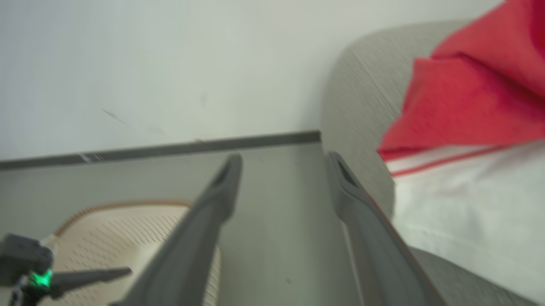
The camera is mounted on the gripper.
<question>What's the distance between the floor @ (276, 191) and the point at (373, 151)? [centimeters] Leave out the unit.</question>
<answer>34.8</answer>
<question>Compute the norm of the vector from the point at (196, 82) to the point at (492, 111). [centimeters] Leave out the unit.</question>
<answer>49.0</answer>
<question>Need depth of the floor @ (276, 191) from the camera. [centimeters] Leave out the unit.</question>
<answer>54.1</answer>
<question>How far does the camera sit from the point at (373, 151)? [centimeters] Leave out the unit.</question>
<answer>22.3</answer>
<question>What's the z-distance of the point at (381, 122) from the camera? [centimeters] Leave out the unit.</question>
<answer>21.9</answer>
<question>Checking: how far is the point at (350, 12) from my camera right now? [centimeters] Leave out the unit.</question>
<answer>37.2</answer>
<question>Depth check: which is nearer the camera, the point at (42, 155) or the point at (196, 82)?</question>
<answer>point at (196, 82)</answer>
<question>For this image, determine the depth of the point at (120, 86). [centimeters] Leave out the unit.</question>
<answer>48.0</answer>
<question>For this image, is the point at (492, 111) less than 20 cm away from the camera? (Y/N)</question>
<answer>Y</answer>
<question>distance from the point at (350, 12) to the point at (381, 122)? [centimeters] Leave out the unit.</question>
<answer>26.9</answer>
